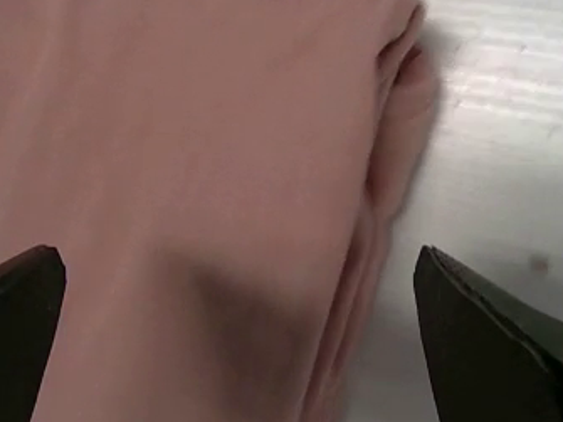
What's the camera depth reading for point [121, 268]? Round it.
23 cm
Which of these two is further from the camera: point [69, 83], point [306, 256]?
Point [69, 83]
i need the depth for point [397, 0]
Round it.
18 cm
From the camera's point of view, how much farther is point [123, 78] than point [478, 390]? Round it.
12 cm
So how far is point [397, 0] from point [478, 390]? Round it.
11 cm
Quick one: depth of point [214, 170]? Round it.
21 cm
